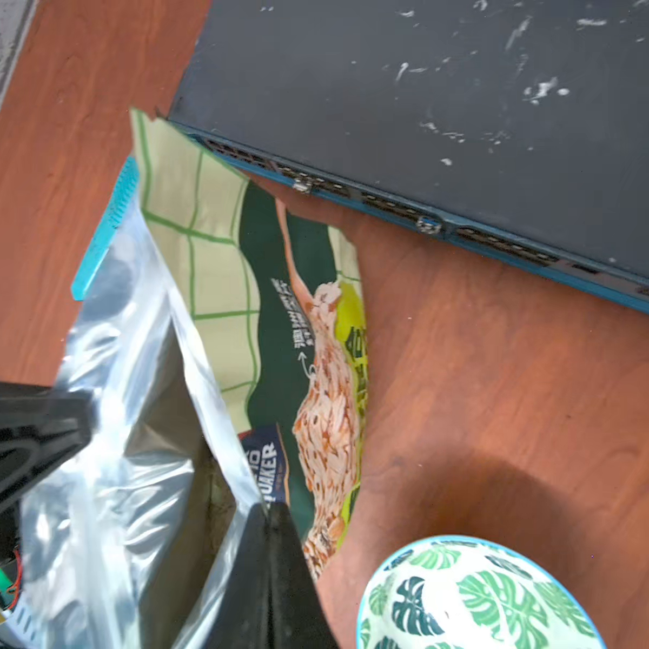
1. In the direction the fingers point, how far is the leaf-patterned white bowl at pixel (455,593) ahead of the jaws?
0.075 meters
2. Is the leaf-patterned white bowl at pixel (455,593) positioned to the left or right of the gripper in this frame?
right
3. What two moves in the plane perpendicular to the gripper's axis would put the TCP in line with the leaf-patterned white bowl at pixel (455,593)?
0.117 meters right, 0.165 meters down
